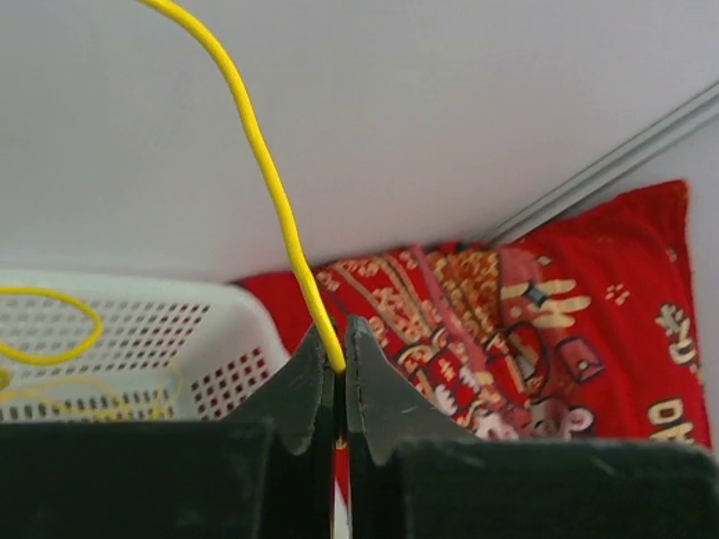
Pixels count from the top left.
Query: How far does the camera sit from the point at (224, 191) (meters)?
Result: around 0.354 meters
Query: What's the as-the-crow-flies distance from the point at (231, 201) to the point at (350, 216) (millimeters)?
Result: around 144 millimeters
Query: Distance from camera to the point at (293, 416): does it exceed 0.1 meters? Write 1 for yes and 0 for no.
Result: 0
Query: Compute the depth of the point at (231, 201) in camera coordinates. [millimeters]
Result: around 369 millimeters
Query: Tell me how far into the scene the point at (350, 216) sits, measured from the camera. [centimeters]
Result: around 48.9 centimeters
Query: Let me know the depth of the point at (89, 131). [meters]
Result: around 0.250 meters
